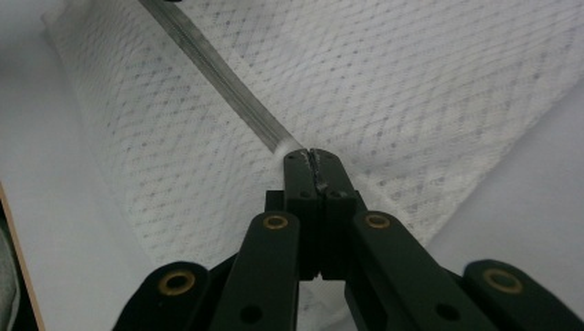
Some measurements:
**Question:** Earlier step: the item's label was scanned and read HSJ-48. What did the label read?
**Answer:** The label read HSJ-48.

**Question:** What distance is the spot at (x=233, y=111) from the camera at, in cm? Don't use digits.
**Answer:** fifteen centimetres

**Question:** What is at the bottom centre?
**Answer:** A black robot gripper

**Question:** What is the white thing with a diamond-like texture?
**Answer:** A piece of fabric

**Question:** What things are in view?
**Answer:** Gripper, textured fabric, ribbed strip, pale surface

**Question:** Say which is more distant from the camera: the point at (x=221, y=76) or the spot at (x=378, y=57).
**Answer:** the point at (x=221, y=76)

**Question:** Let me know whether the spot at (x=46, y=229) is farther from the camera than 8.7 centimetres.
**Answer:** yes

